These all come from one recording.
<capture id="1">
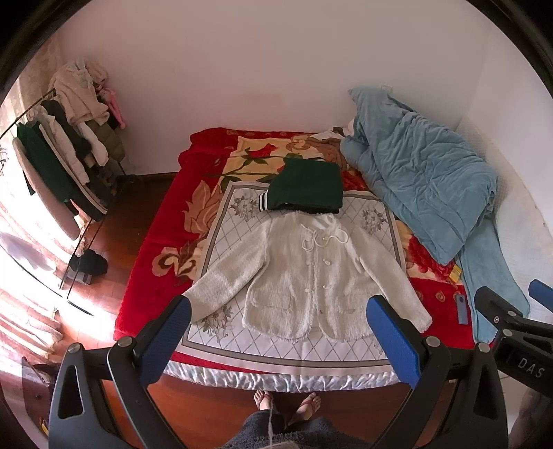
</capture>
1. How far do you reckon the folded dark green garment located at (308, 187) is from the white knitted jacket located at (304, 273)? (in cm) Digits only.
37
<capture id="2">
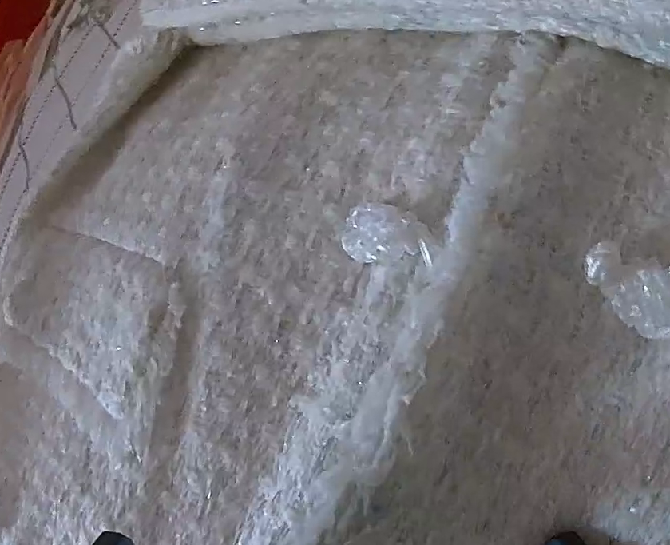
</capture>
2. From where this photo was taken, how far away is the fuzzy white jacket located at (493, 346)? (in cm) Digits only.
10
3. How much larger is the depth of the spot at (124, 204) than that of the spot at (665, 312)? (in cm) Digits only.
11
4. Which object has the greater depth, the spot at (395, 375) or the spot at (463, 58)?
spot at (463, 58)
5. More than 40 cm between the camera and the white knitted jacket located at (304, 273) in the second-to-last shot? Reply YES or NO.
YES
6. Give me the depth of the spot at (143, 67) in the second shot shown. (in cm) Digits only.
22
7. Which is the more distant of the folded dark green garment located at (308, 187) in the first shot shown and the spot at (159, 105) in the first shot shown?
spot at (159, 105) in the first shot shown
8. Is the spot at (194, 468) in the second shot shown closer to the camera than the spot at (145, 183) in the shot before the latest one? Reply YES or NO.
YES
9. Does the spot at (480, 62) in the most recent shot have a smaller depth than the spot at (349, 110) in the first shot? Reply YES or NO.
YES
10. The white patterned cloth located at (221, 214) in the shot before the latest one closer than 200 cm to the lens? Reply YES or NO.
YES
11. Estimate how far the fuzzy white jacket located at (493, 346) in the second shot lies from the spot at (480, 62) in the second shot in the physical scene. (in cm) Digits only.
8
